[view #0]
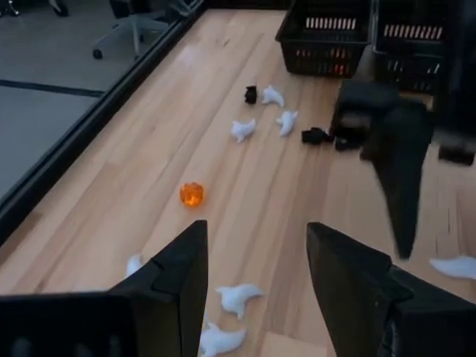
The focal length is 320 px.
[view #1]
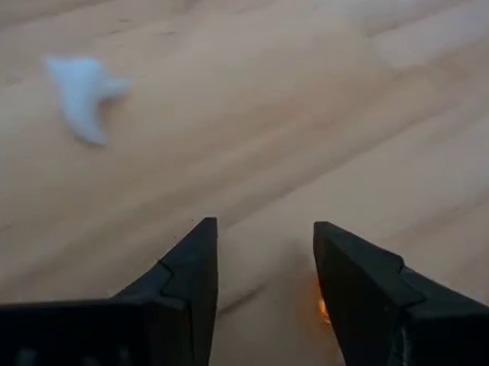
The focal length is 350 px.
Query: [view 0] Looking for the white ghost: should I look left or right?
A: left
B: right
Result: B: right
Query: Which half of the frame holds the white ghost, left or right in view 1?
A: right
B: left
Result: B: left
